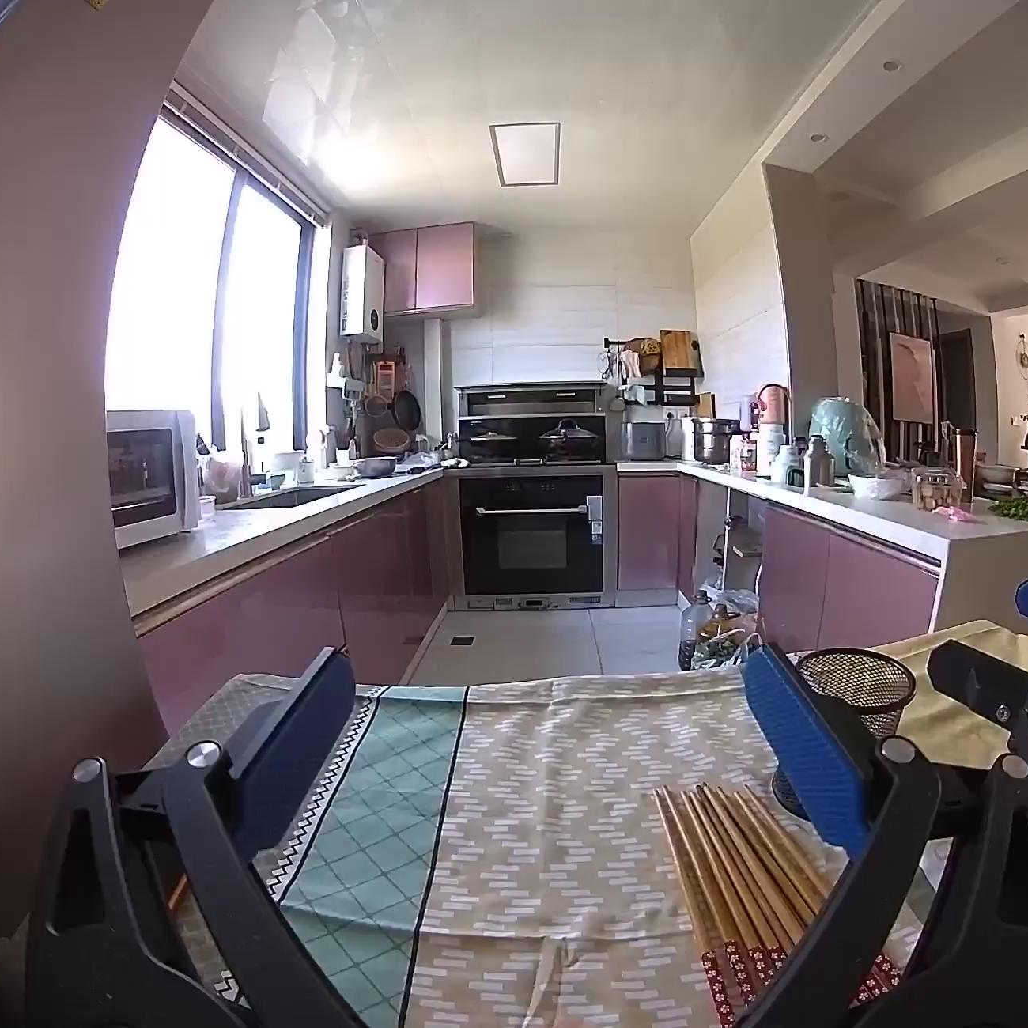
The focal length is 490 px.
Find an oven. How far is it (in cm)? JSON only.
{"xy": [538, 544], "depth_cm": 259.0}
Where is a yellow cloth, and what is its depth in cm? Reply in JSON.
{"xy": [939, 726], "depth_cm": 29.9}
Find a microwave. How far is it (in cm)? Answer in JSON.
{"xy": [152, 462], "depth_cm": 68.2}
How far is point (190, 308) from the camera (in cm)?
128.6
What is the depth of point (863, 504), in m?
0.990
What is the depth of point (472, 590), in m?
2.630
